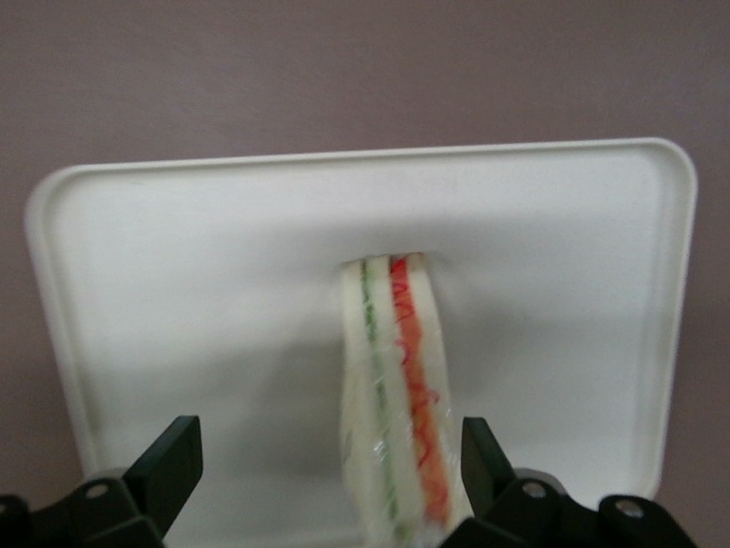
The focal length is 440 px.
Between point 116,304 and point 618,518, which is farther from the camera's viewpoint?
point 116,304

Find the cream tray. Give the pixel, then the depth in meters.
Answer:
[204, 298], 0.263 meters

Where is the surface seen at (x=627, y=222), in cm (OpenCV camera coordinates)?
(16.7, -3.7, 28.3)

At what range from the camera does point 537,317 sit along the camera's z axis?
0.290 meters

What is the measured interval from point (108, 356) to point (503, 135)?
27.0cm

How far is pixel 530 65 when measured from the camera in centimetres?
25.3

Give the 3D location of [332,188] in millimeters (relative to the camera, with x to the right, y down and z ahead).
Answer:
(-21, -53, 257)

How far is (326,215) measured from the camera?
0.260m

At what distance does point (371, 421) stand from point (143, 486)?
107 millimetres

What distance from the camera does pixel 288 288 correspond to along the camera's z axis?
267 millimetres

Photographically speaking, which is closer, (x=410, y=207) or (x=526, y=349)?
(x=410, y=207)

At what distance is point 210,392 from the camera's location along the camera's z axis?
0.907 feet

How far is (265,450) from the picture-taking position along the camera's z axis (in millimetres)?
290

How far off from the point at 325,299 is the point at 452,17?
0.575 ft

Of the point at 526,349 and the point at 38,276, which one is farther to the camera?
the point at 526,349

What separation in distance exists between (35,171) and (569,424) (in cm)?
36.9

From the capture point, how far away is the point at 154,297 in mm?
259

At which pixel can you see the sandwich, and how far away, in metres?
(395, 388), 0.207 metres

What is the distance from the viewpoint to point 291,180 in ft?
0.830
